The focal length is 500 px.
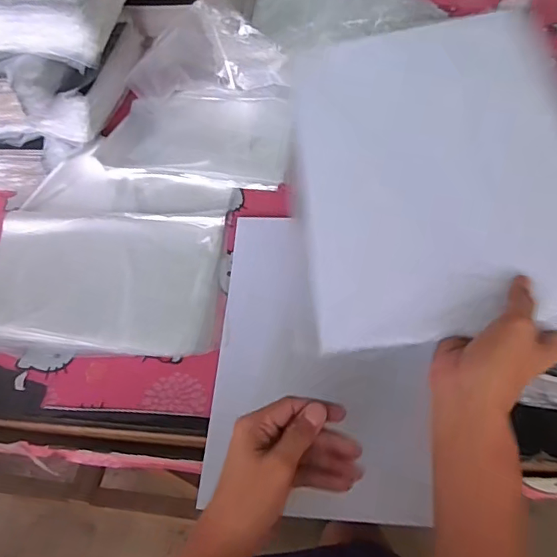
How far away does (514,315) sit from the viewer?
15.25 inches

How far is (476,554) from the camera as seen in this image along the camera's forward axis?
35.1cm

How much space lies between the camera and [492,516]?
0.35 meters

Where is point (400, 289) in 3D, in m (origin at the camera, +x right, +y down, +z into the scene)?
(0.106, 0.008, 0.453)

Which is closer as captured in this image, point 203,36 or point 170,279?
point 170,279

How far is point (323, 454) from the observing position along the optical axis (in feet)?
1.34

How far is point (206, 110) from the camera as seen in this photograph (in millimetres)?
883

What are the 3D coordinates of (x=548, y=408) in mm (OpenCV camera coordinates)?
(265, 127, 523)

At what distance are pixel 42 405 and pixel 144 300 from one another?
0.542ft

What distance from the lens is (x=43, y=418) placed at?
53.3 cm

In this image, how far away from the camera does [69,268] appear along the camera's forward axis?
656 millimetres

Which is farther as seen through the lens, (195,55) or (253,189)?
(195,55)

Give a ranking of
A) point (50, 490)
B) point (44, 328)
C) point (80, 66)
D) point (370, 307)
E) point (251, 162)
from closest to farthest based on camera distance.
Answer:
point (370, 307) < point (44, 328) < point (80, 66) < point (251, 162) < point (50, 490)

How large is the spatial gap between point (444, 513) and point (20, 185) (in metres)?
0.74

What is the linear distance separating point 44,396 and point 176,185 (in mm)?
371

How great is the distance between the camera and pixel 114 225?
27.55 inches

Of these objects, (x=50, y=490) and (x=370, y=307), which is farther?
(x=50, y=490)

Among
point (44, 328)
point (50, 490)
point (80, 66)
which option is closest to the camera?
point (44, 328)

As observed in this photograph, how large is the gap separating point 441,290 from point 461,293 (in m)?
0.02

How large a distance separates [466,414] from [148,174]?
604mm

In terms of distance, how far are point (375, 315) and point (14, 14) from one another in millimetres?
625

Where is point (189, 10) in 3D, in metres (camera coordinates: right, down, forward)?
(-0.151, -0.448, 0.796)

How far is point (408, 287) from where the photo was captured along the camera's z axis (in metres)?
0.45
